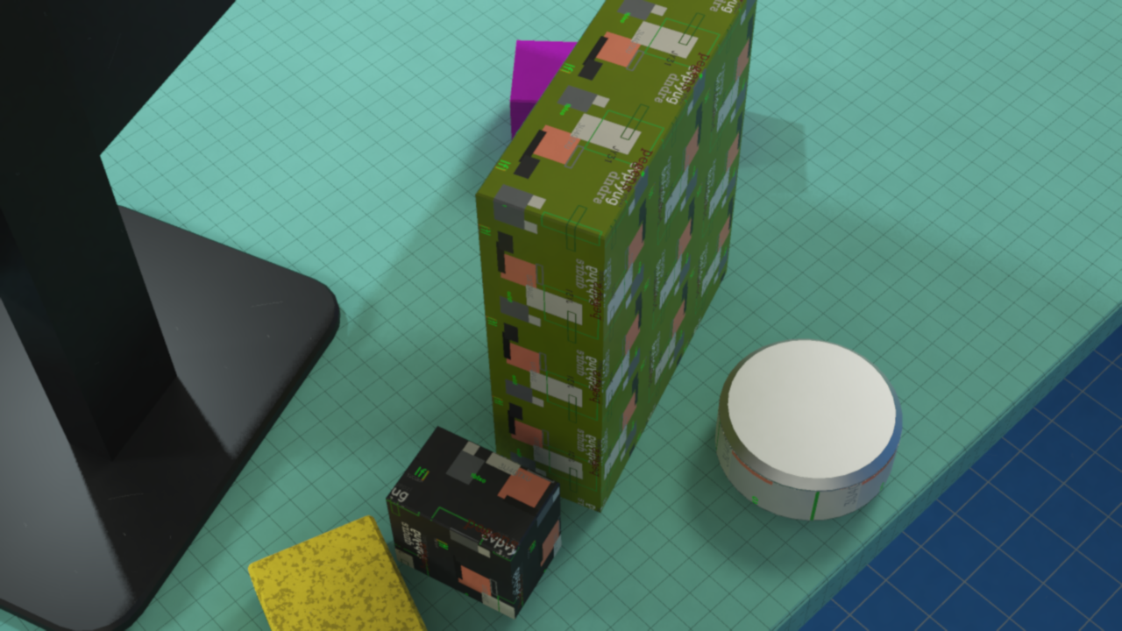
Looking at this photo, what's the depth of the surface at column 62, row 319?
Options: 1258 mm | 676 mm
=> 676 mm
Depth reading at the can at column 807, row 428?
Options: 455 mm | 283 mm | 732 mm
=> 732 mm
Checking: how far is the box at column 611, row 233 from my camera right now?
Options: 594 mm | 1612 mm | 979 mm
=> 594 mm
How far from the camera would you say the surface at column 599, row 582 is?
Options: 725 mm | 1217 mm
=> 725 mm
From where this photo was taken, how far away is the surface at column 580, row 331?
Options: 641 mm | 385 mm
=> 641 mm
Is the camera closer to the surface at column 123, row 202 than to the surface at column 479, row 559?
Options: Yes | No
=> No
